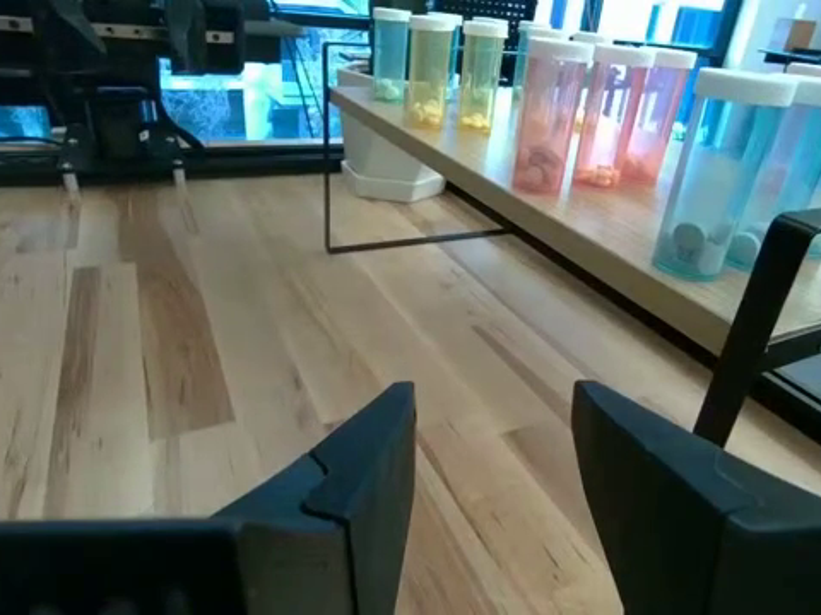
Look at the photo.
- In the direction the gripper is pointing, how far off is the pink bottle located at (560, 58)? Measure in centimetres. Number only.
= 13.9
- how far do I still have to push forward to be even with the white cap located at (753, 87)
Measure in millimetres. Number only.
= 66
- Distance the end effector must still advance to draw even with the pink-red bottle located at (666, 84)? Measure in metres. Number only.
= 0.178
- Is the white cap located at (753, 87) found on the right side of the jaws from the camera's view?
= yes
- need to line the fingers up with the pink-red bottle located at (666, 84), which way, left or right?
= right
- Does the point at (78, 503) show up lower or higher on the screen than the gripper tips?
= lower
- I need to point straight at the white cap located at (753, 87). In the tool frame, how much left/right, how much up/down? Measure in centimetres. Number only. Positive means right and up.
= +7.2, +5.9
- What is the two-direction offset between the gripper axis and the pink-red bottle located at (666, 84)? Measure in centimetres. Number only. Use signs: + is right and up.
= +8.8, +6.2
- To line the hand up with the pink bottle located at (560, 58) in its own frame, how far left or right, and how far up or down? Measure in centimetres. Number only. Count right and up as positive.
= +3.2, +7.1
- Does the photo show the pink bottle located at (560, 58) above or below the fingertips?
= above
